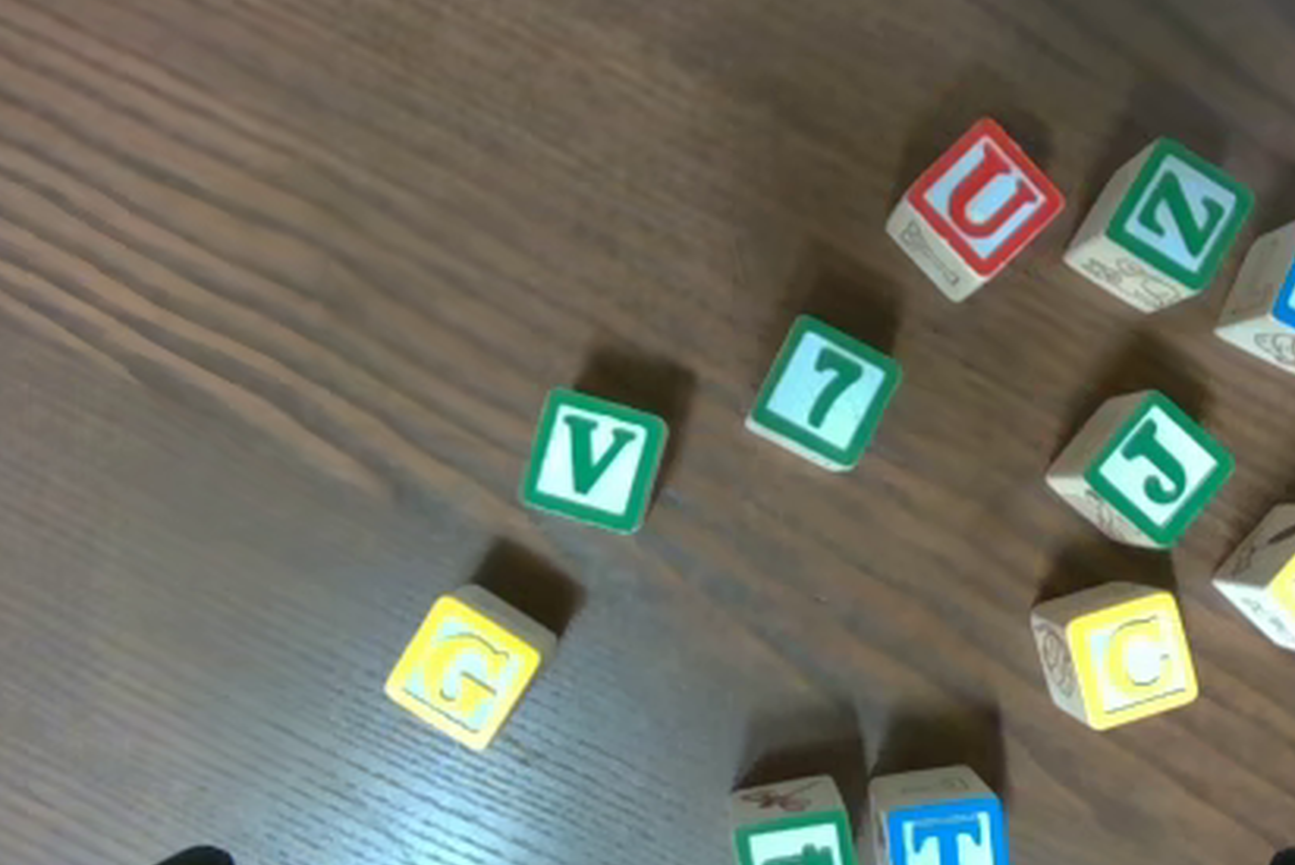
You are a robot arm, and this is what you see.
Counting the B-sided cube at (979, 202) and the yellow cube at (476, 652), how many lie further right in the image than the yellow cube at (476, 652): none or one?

one

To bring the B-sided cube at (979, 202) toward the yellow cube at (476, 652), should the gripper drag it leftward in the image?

yes

